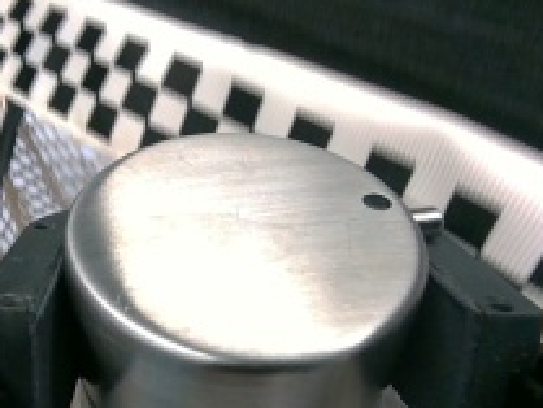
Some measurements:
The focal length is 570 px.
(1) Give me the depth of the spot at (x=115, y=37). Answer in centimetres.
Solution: 13.3 centimetres.
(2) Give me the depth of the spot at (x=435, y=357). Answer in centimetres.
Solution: 8.0 centimetres.
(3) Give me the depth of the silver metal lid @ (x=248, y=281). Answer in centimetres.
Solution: 6.9 centimetres.
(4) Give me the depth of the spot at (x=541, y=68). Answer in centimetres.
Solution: 12.9 centimetres.
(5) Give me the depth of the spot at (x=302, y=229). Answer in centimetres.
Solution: 7.7 centimetres.
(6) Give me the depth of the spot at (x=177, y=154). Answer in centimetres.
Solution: 8.9 centimetres.
